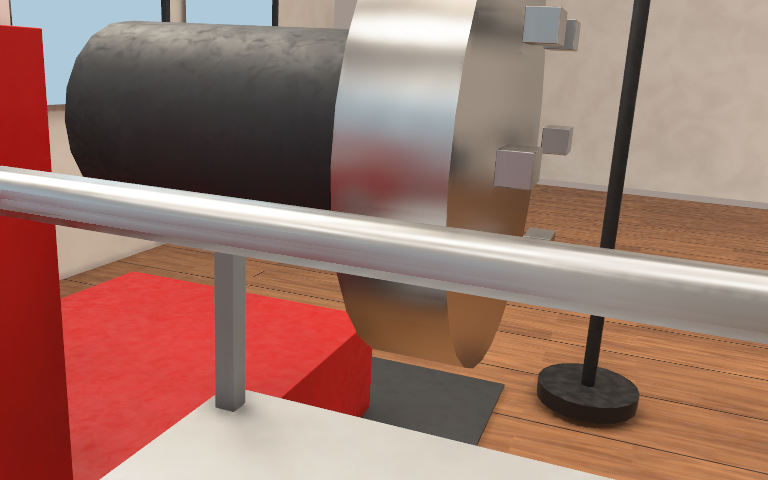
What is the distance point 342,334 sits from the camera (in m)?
2.12

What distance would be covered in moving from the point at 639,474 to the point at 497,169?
1.57m

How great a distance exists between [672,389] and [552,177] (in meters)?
5.26

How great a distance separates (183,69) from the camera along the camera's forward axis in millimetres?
1123

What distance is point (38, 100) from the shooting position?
1.03m

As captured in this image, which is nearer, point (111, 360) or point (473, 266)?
point (473, 266)

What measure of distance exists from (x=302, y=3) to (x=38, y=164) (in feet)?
15.81

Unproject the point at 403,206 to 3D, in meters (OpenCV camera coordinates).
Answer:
(0.023, -0.040, 0.816)

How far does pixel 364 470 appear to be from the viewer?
2.154 feet

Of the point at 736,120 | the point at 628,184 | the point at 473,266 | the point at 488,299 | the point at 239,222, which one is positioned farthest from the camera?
the point at 628,184

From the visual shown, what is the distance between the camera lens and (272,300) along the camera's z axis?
2.38 m

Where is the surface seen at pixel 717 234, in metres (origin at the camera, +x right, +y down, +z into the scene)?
(2.662, -0.044, 5.417)

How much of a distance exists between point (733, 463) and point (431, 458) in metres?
1.90

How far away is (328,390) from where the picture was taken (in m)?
2.00

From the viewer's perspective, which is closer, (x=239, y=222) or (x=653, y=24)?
(x=239, y=222)

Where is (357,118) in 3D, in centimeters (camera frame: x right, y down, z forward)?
(-3.2, -14.6, 81.4)

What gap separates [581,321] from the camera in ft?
10.97

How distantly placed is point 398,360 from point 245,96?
1.88 metres

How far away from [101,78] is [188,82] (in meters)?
0.18

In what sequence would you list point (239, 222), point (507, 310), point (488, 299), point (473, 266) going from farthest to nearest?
point (507, 310), point (488, 299), point (239, 222), point (473, 266)

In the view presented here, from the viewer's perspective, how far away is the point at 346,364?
82.85 inches

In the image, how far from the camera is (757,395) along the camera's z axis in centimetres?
265.4

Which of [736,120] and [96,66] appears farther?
[736,120]
